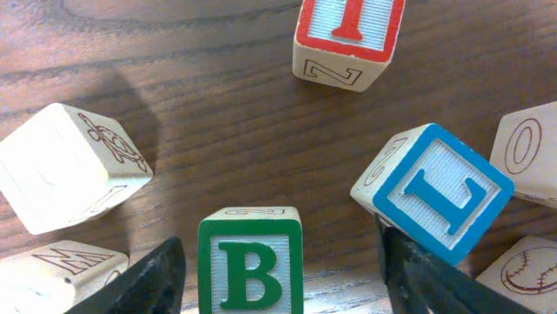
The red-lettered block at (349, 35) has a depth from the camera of 8.4 centimeters.
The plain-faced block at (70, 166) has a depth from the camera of 8.5 centimeters.
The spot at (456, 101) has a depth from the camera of 11.0 centimeters.
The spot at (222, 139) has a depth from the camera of 11.4 centimeters.
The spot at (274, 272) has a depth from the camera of 7.9 centimeters.
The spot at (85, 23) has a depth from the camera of 12.0 centimeters.
